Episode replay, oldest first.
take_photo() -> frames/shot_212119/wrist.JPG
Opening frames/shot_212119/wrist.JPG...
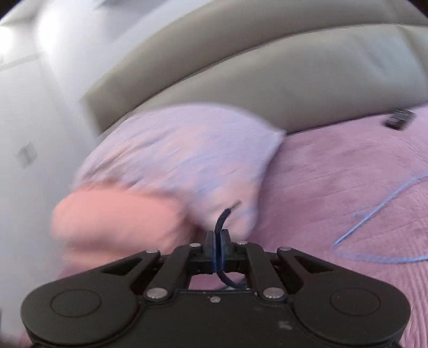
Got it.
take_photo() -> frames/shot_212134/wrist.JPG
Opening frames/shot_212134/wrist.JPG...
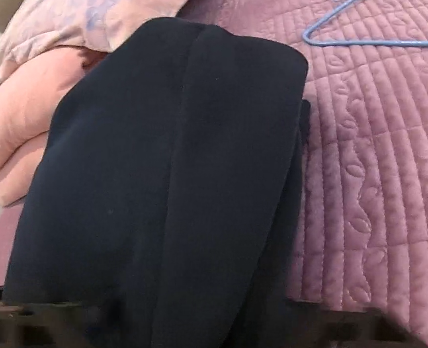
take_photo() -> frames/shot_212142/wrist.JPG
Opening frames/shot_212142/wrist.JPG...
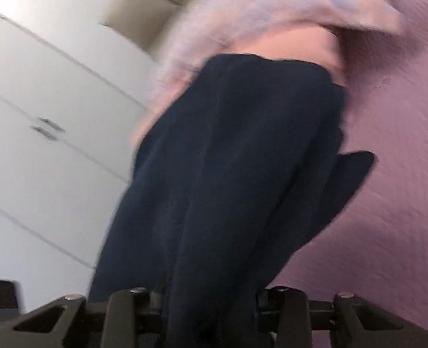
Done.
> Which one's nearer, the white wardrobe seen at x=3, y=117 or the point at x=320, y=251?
The point at x=320, y=251.
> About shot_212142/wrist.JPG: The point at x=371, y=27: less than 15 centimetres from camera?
No.
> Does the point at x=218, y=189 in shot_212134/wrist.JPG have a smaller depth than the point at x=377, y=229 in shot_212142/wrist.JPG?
Yes.
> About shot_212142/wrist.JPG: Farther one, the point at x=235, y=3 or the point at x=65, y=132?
The point at x=65, y=132.
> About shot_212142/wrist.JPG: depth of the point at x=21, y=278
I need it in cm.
107.9 centimetres.
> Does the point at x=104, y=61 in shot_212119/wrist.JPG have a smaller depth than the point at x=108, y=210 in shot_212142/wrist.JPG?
Yes.
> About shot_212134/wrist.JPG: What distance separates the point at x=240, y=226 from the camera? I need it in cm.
10.5 centimetres.
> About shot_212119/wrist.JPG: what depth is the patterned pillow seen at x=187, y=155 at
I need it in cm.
35.4 centimetres.
